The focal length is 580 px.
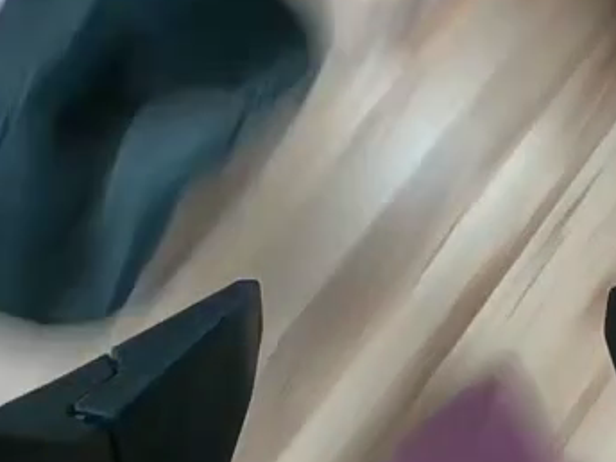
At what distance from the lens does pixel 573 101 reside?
0.385 metres

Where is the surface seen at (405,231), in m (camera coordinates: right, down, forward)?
(0.062, 0.000, 0.364)

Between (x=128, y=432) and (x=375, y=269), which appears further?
(x=375, y=269)

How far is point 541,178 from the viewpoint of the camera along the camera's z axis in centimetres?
37.6

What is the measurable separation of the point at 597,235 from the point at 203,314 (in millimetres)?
354

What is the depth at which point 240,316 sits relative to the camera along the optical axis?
9.6 centimetres

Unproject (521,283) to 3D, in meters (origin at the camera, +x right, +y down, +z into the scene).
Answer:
(0.141, 0.035, 0.366)

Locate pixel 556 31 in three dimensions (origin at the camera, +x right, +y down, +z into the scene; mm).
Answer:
(177, -144, 390)

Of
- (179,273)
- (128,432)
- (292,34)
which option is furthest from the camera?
(179,273)

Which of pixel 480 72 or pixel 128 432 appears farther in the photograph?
pixel 480 72

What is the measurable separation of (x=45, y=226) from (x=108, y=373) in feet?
0.662

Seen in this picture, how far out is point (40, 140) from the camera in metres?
0.272

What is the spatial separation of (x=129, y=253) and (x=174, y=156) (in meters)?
0.045

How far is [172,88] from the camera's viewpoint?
11.32 inches

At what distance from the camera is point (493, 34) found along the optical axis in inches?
15.18

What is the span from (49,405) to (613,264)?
0.387 meters

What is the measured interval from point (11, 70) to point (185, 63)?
0.252 ft

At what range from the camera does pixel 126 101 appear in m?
0.288

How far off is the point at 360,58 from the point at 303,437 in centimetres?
23.8

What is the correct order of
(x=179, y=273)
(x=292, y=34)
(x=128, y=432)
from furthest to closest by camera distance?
(x=179, y=273)
(x=292, y=34)
(x=128, y=432)

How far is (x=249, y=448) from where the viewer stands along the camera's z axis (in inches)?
13.45

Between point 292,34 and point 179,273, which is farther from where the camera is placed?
point 179,273

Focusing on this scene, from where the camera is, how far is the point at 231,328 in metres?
0.092
